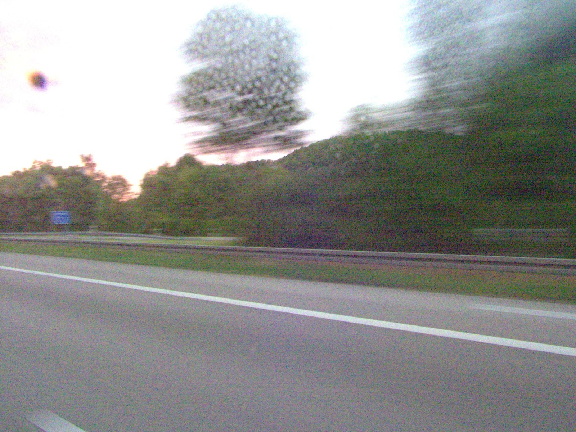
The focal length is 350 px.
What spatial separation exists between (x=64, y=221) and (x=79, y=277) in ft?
163

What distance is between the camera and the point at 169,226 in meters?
49.3

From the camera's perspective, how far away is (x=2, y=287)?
8.91 meters

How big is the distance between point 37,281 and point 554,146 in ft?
49.5

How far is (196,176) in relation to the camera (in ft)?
175

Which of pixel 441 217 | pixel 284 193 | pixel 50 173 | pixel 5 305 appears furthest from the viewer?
pixel 50 173

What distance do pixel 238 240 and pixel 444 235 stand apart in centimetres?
944

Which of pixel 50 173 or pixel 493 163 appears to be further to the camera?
pixel 50 173

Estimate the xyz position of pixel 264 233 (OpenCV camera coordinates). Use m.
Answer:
(-1.08, 0.79, 16.23)

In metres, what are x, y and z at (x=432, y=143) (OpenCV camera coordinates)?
(4.98, -2.40, 11.98)

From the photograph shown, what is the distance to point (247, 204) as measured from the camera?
1667 centimetres

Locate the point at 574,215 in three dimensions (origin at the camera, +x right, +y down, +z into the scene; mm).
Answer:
(8430, -11, 10009)

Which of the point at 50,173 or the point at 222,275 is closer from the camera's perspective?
the point at 222,275

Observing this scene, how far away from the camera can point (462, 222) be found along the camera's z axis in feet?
36.6

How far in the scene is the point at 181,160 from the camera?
5677 centimetres

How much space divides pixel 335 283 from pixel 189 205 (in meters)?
48.8

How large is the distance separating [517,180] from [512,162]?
60 cm

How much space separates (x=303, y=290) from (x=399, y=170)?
754 cm

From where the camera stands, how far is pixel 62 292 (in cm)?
818

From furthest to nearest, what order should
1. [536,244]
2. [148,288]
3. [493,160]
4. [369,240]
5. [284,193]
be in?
[284,193], [369,240], [493,160], [536,244], [148,288]

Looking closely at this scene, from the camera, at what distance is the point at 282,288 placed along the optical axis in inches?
328

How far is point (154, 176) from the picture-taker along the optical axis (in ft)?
178

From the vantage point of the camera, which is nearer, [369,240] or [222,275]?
[222,275]
